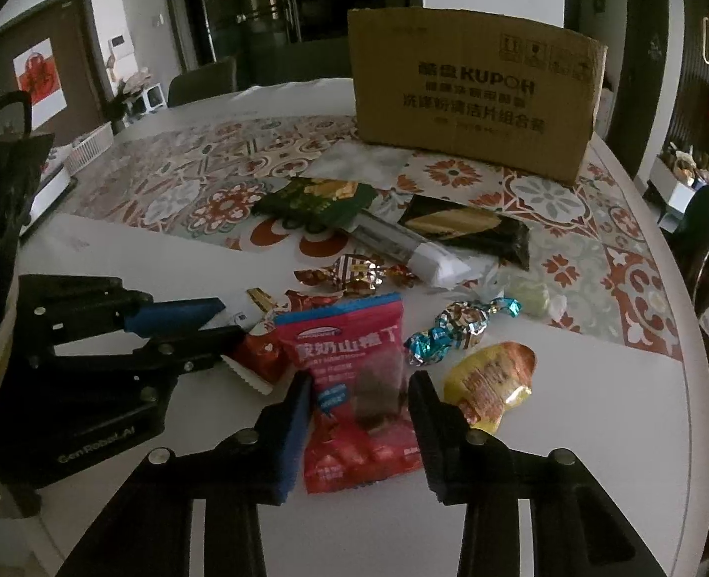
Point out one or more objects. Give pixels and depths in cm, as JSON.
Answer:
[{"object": "blue foil candy", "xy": [459, 329], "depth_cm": 13.2}, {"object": "dark wafer pack", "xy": [466, 234], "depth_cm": 18.2}, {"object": "red pouch", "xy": [357, 387], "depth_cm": 10.8}, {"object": "green bag", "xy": [314, 199], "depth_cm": 20.4}, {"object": "gold-striped candy", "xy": [354, 272], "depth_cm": 15.9}, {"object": "yellow-orange packet", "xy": [494, 384], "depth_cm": 11.0}]

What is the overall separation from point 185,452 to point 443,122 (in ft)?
1.035

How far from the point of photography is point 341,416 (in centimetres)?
10.6

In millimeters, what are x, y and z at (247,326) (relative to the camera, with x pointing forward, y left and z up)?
(153, 56, -19)

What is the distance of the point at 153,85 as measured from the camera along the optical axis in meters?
1.469

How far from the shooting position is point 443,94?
0.228 m

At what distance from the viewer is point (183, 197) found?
0.282 meters

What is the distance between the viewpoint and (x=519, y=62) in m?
0.172

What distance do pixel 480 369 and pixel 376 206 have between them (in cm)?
14.9

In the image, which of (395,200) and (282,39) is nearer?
(395,200)

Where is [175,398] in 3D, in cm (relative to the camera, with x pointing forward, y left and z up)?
(13.7, 9.6, -5.8)

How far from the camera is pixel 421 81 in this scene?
0.742ft

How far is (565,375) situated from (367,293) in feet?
0.375

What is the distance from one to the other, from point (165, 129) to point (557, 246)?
789mm

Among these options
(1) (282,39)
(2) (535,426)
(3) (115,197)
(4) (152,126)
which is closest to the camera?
(2) (535,426)

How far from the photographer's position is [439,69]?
210mm

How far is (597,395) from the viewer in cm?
11.3

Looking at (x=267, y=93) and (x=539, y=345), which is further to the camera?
(x=267, y=93)
